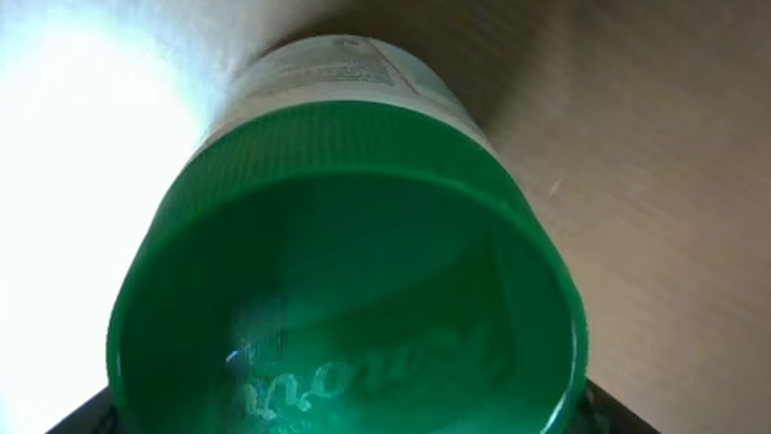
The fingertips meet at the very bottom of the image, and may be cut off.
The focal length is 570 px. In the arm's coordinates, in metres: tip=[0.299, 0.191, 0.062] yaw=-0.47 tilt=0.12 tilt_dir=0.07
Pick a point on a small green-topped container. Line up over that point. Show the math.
Small green-topped container: pixel (350, 330)
Going straight down, the gripper lands at: (337, 420)
Offset right in the picture: about 0.001 m
Offset up in the picture: about 0.023 m
Picture right, in the arm's axes = (cos(yaw), sin(yaw)) = (cos(-0.47), sin(-0.47)) = (0.892, -0.453)
Picture up, in the arm's axes = (-sin(yaw), cos(yaw)) = (0.453, 0.892)
Move = offset right * picture right + offset up * picture up = 0.001 * (0.892, -0.453) + 0.023 * (0.453, 0.892) = (0.011, 0.020) m
Goal = tip + move = (0.299, 0.191) + (0.011, 0.020) = (0.310, 0.211) m
Distance to move = sqrt(0.011^2 + 0.020^2) = 0.023 m
Lined up before the move (within 0.02 m)? 0.023 >= 0.02, so no
